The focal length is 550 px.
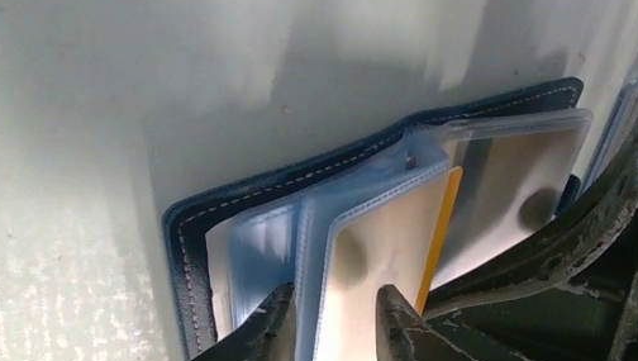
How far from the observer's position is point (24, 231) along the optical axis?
0.120 metres

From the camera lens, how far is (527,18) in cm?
17.4

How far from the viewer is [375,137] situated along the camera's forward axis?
0.161 meters

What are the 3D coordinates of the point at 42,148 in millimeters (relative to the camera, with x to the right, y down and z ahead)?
(-57, -6, 114)

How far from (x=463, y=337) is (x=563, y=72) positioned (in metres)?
0.103

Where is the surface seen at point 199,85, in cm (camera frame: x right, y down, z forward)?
(-2.7, -2.1, 12.6)

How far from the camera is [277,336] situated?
0.103m

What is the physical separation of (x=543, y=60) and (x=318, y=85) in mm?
92

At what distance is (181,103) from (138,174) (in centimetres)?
1.9

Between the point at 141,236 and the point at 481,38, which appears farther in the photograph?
the point at 481,38

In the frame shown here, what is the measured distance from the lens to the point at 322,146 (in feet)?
0.505

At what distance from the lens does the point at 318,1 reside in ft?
0.432

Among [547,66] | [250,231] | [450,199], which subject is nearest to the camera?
[250,231]

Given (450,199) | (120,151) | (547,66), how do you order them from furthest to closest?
(547,66), (450,199), (120,151)

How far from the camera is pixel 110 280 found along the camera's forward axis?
13.9 centimetres

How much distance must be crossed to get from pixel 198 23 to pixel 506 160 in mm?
110

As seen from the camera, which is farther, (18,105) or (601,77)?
(601,77)

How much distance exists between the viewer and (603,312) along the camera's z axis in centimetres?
15.5

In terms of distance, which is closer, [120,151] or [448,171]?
[120,151]

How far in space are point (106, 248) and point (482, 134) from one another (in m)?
0.114

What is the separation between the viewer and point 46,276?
0.129m

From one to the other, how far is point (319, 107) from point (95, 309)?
3.09 inches

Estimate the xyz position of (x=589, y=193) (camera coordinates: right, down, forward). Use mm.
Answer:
(84, 4, 166)
